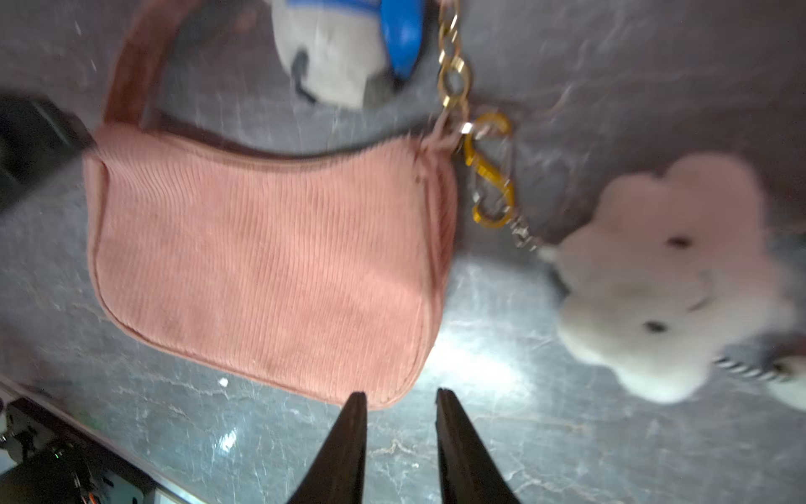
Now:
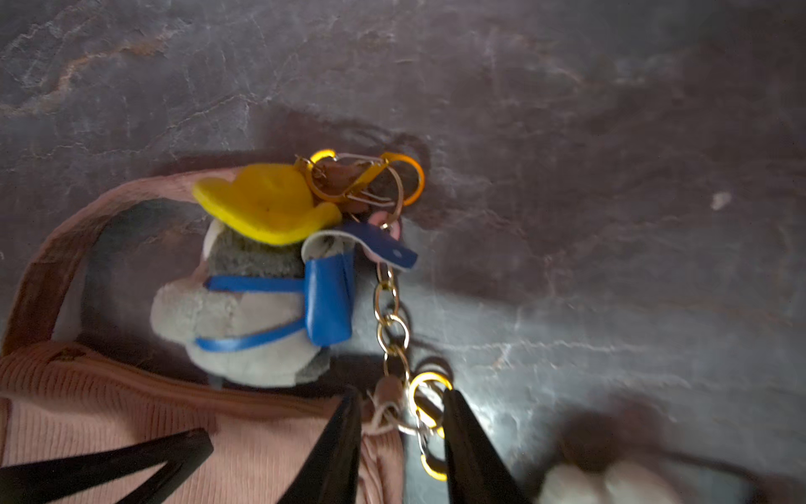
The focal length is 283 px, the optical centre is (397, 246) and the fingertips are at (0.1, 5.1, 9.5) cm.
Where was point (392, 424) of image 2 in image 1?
[454, 133]
